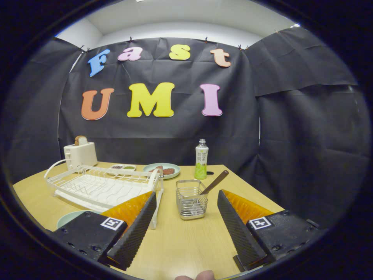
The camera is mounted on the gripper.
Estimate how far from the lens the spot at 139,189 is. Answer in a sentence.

The estimated depth of the spot at 139,189 from the camera is 404 millimetres.

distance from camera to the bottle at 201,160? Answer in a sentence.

Relative to the camera, the bottle at 201,160 sits at a depth of 566 millimetres.

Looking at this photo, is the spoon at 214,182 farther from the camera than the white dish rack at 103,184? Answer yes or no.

No

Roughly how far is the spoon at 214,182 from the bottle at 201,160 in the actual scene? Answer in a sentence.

The vector from the spoon at 214,182 to the bottle at 201,160 has a length of 297 millimetres.

